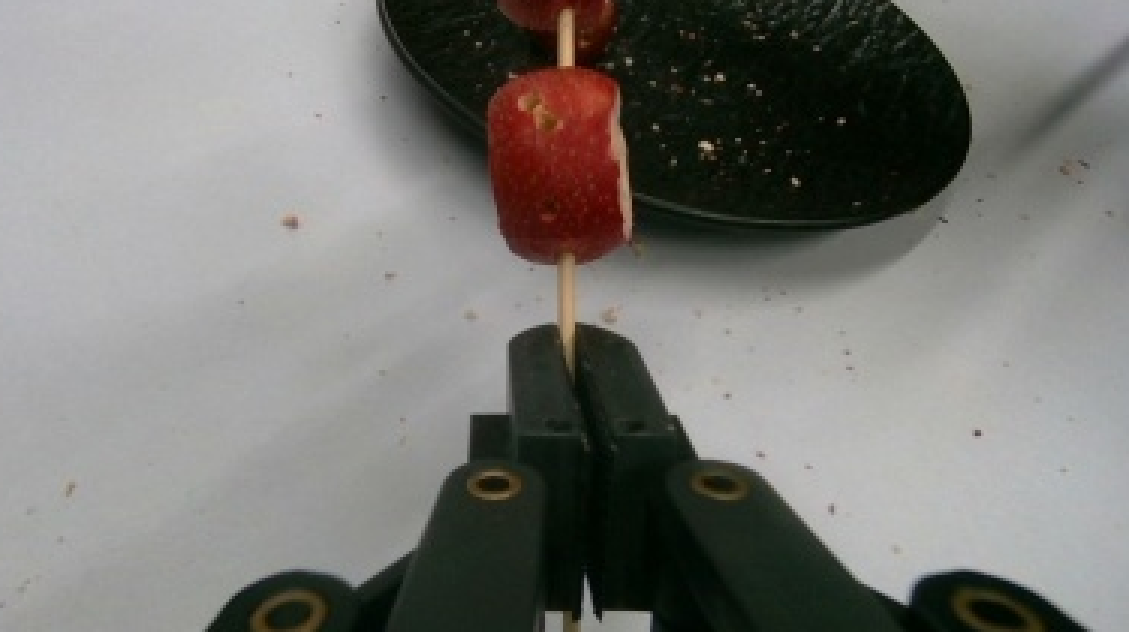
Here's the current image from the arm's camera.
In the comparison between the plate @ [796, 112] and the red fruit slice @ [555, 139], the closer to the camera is the red fruit slice.
